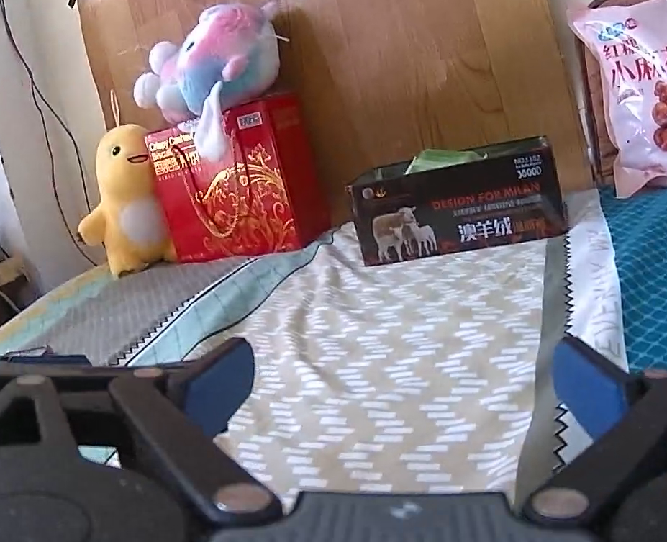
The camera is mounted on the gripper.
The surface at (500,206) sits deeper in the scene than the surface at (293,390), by thirteen centimetres.
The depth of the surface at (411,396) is thirty centimetres.
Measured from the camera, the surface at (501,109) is sixty-three centimetres away.
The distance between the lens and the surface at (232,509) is six centimetres.
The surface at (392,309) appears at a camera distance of forty-two centimetres.
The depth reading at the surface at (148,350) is forty-seven centimetres.
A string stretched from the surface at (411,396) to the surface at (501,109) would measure forty-six centimetres.
